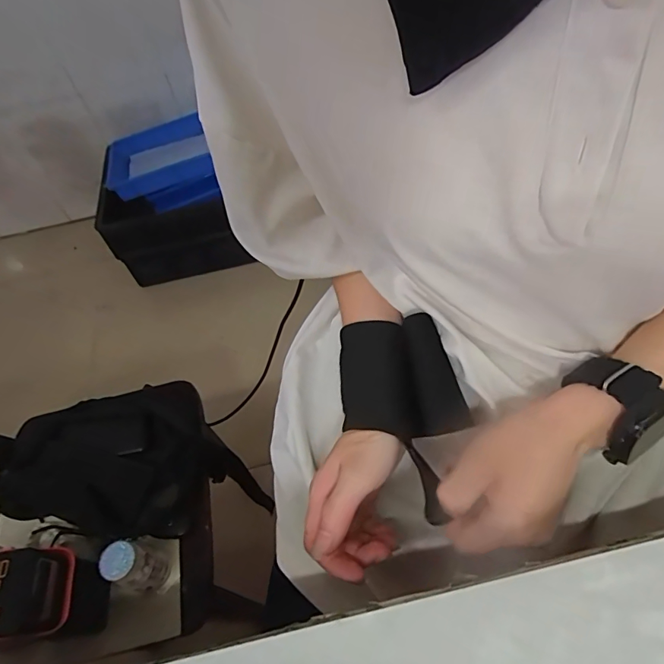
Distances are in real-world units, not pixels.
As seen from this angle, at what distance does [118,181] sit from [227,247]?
362mm

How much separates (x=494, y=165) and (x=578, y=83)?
0.129 ft

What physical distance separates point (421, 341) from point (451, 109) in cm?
16.9

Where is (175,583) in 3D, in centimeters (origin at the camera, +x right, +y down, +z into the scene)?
(-19.3, 31.2, 56.1)

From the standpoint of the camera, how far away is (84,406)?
0.680m

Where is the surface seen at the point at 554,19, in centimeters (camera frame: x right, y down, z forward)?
(7.7, -10.8, 15.7)

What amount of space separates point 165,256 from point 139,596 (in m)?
1.053

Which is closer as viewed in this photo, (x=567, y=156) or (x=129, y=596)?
(x=567, y=156)

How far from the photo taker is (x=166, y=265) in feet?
4.690

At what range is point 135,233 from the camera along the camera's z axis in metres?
1.331

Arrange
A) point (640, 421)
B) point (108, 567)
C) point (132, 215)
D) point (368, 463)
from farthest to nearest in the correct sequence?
1. point (132, 215)
2. point (108, 567)
3. point (368, 463)
4. point (640, 421)

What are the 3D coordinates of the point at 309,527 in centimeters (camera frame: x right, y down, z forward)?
(-1.5, 13.2, 30.7)

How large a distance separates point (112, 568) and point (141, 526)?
7.9 centimetres

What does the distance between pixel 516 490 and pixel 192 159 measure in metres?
1.446

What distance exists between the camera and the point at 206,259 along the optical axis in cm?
147.7

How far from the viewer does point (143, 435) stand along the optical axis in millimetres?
634

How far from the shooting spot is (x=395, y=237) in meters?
0.242

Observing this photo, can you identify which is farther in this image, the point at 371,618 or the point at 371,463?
the point at 371,463

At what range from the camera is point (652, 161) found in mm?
174

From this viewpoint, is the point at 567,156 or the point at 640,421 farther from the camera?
the point at 640,421

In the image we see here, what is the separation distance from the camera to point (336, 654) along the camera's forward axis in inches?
7.94

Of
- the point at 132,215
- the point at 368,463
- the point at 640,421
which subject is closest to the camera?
the point at 640,421

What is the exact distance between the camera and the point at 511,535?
25.5 centimetres
